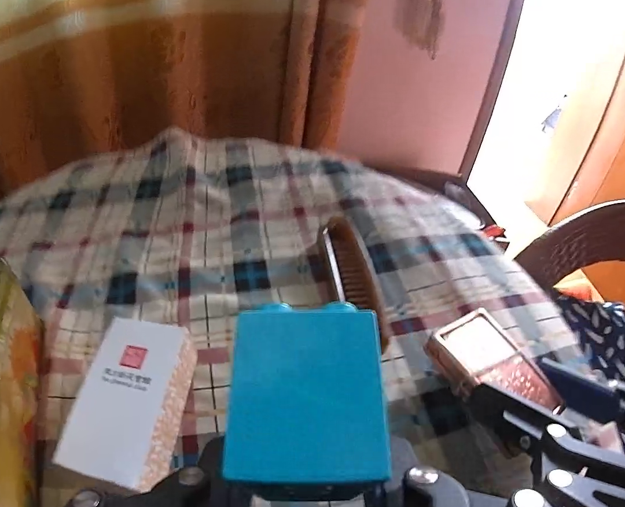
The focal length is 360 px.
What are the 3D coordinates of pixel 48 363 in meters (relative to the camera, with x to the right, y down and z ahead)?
(-0.142, 0.051, 0.144)

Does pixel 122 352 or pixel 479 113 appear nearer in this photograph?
pixel 122 352

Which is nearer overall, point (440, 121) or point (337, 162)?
point (337, 162)

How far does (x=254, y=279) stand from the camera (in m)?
0.206

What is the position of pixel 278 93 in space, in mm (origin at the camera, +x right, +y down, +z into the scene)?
(-53, -262, 534)

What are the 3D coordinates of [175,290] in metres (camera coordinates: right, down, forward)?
(-0.080, 0.020, 0.195)

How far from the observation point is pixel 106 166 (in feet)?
0.923

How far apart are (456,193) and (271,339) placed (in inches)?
33.28

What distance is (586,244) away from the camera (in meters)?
0.351

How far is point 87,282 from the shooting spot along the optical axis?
19.2 centimetres

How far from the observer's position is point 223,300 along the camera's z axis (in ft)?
0.629

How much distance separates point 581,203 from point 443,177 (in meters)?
0.952

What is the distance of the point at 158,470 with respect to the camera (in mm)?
108

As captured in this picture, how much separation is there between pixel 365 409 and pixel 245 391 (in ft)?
0.077

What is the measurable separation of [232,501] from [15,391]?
0.127 m

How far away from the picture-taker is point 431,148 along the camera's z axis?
35.27 inches

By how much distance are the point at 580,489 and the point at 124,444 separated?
15.3 cm

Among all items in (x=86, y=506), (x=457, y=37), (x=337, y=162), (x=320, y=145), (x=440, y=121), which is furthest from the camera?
(x=440, y=121)

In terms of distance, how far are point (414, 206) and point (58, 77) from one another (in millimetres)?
533

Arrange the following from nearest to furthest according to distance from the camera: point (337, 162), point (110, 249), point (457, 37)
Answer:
point (110, 249)
point (337, 162)
point (457, 37)

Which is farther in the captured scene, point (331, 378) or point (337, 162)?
point (337, 162)

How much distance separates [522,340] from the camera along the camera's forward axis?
0.182m

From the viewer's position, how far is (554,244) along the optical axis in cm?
34.8
